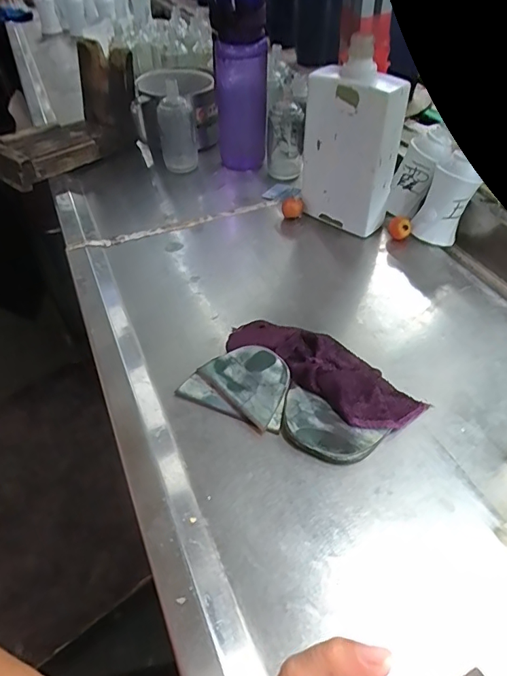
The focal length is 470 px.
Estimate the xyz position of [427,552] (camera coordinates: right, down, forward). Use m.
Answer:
(0.119, 0.146, 0.317)

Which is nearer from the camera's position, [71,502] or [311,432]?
[311,432]

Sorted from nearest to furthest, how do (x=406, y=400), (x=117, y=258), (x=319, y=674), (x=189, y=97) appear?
(x=319, y=674), (x=406, y=400), (x=117, y=258), (x=189, y=97)

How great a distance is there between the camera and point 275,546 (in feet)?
1.055

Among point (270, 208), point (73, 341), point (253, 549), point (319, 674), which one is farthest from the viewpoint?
point (73, 341)

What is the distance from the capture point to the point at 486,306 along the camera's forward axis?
0.499 metres

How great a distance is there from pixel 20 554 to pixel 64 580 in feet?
0.362

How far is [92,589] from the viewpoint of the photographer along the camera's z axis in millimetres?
854

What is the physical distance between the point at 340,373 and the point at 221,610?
20.3 cm

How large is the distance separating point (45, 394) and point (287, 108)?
87.0 centimetres

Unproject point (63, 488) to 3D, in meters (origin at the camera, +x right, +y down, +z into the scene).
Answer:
(-0.406, 0.322, 0.993)

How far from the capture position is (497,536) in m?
0.325

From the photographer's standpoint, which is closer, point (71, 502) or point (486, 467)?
point (486, 467)

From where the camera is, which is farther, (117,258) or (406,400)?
(117,258)

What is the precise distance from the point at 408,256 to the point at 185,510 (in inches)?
15.74

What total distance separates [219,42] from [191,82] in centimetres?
15.6

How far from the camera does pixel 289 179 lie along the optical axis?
2.370 ft

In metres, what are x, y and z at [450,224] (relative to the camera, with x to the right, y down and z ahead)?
(0.242, -0.139, 0.570)

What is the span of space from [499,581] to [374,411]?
142mm

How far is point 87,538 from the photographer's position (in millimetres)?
910

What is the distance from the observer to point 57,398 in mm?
1147

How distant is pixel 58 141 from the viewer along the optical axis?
0.745 metres

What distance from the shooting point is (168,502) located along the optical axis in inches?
13.31
